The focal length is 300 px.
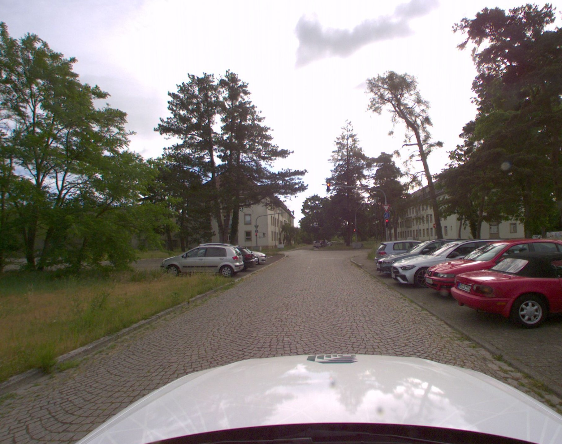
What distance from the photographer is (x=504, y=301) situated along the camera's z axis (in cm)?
449

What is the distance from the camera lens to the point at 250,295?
29.3ft

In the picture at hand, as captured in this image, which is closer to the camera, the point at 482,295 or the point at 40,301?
the point at 482,295

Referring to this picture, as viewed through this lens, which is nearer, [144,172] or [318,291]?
[318,291]

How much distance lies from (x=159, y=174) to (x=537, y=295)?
42.1ft

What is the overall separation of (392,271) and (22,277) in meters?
13.8

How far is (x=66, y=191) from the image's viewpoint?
16.0 m

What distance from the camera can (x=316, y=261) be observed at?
23.0m

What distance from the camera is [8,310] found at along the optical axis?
27.0ft

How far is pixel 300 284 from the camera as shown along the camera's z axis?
1077 cm

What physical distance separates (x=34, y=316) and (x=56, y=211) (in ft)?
20.0

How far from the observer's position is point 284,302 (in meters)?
7.48

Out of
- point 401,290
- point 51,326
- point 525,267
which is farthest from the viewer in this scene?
point 401,290

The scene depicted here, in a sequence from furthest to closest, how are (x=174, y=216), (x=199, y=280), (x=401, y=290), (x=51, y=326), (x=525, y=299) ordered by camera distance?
(x=174, y=216), (x=199, y=280), (x=401, y=290), (x=51, y=326), (x=525, y=299)

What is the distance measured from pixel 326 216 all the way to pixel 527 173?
4558cm

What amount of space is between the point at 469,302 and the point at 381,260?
737 centimetres

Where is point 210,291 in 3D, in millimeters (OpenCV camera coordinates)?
(-2259, 2310, 10402)

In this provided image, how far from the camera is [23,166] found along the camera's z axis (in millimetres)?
13191

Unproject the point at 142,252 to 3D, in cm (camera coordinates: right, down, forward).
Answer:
(-592, 140, 1430)

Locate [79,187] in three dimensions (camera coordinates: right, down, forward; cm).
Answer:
(-829, -139, 1431)

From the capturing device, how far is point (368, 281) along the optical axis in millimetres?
11217

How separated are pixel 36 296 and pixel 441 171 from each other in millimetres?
16940

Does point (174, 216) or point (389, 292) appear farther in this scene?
point (174, 216)
